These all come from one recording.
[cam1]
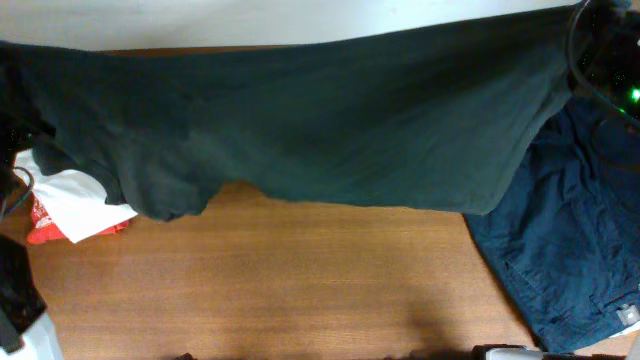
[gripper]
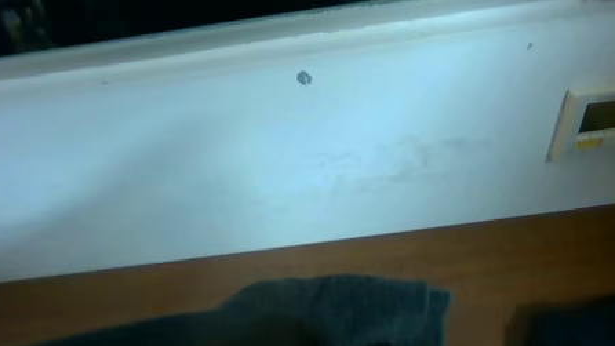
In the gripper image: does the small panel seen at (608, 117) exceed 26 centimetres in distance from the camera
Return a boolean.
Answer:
True
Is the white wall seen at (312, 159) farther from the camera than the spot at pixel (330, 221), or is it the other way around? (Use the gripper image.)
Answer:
The spot at pixel (330, 221)
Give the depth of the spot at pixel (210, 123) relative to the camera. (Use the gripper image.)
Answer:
About 59.5 centimetres
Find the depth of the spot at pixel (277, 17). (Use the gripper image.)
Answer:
About 54.0 centimetres
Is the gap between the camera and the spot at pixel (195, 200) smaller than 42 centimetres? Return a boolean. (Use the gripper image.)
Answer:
False
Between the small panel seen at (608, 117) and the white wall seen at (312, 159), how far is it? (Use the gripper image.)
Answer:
About 41.7 centimetres
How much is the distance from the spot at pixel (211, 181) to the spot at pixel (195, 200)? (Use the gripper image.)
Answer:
About 5.3 centimetres
